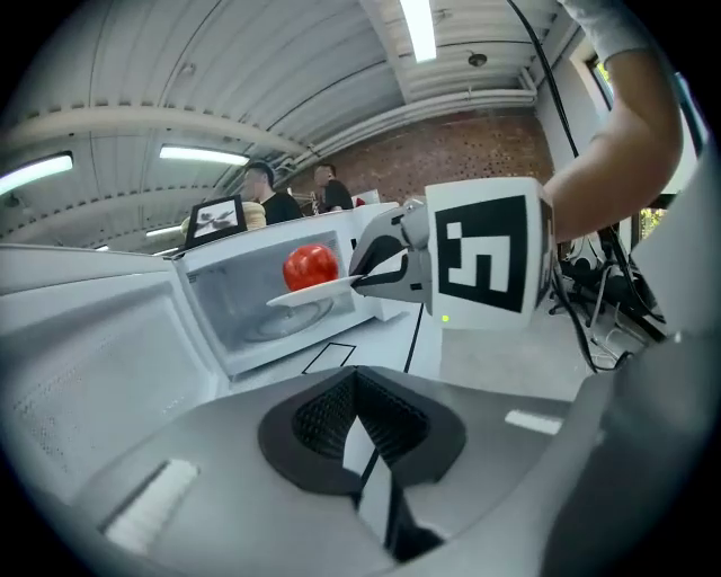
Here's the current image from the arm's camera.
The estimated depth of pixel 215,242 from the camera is 0.222 metres.
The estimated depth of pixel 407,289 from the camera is 0.163 metres.
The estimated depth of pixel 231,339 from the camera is 0.320 metres.
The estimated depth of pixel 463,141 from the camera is 1.662 metres.
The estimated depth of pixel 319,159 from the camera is 2.478 metres.
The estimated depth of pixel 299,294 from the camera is 0.182 metres.
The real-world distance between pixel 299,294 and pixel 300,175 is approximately 3.420 metres.
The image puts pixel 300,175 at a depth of 2.747 metres.
